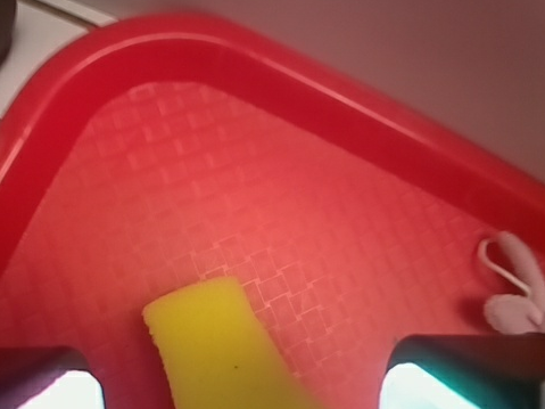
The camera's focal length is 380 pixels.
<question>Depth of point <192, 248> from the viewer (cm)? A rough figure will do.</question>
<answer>12 centimetres.</answer>
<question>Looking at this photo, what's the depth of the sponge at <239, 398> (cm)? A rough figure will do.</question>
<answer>Approximately 8 centimetres.</answer>
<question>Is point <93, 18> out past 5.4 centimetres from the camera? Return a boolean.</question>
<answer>True</answer>
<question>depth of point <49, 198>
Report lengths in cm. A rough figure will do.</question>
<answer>It's about 11 centimetres away.</answer>
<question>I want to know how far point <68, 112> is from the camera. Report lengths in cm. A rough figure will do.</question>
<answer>It's about 11 centimetres away.</answer>
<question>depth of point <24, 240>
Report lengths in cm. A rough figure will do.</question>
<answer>About 10 centimetres from the camera.</answer>
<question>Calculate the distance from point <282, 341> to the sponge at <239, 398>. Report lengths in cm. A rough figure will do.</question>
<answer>Approximately 4 centimetres.</answer>
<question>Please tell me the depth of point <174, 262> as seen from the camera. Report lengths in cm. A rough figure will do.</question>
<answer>Maybe 12 centimetres.</answer>
